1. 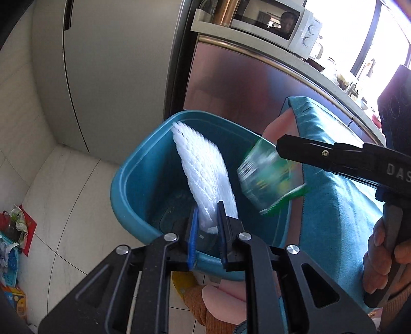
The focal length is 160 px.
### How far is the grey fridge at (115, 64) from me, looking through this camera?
around 38.6 cm

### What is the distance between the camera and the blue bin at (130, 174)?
around 15.5 cm

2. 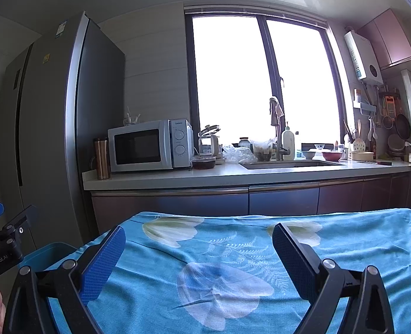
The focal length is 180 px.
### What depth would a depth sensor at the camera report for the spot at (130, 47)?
around 117.0 cm

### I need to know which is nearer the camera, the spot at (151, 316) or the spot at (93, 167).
the spot at (151, 316)

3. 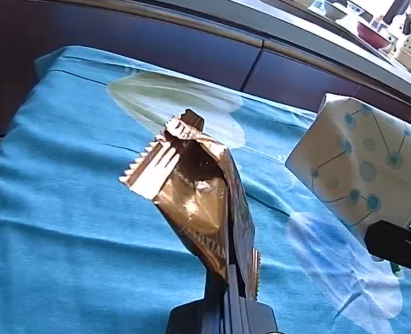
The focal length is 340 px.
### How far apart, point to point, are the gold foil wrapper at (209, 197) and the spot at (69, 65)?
around 30.8 cm

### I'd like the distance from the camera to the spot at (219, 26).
around 60.5 cm

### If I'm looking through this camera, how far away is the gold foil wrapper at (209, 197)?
around 10.6 cm

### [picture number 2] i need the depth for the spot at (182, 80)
around 122.1 cm

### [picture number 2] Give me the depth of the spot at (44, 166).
around 62.7 cm

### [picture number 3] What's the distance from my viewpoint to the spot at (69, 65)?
around 34.4 cm

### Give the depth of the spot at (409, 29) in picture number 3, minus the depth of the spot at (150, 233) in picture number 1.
128.6 cm

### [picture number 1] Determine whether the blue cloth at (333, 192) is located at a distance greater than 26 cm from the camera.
no

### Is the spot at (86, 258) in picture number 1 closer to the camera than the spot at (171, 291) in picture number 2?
no

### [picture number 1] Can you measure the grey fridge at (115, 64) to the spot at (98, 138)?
around 44.6 cm

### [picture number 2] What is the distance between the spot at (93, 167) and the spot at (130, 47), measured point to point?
around 105.5 cm

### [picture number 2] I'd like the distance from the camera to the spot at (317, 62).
around 127.9 cm

